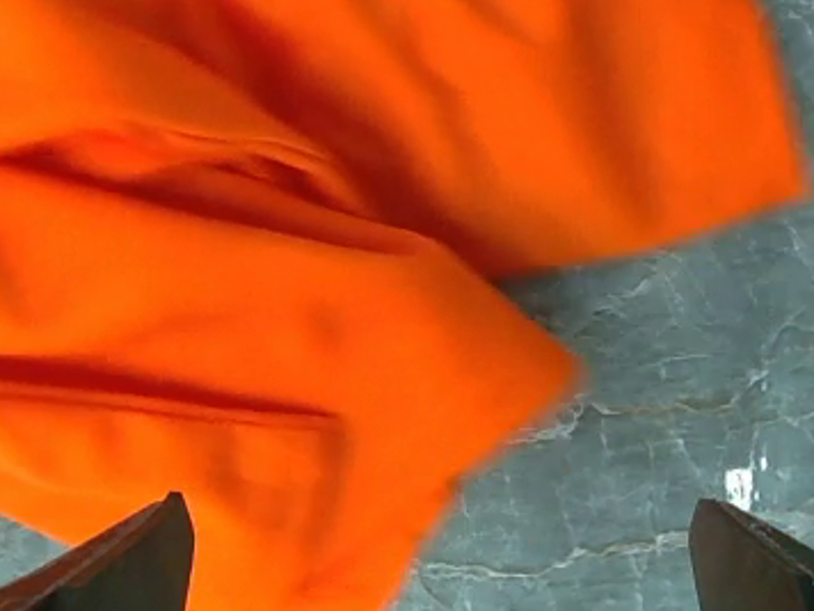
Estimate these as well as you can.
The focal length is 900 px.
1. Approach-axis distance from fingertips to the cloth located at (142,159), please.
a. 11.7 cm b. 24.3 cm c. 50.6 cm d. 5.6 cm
a
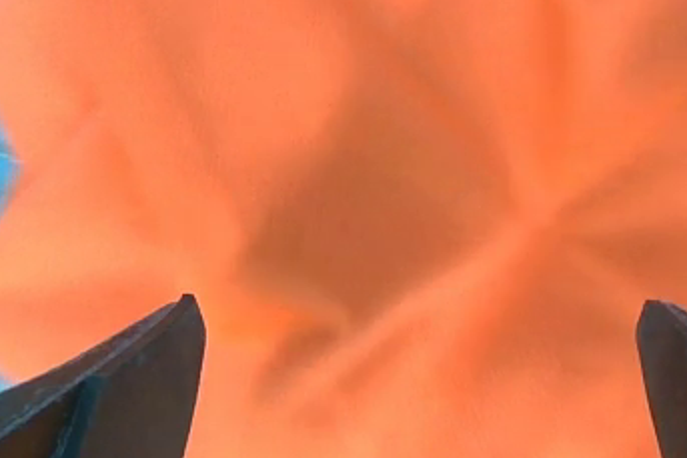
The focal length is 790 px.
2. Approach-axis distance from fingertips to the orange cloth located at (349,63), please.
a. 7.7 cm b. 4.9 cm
a
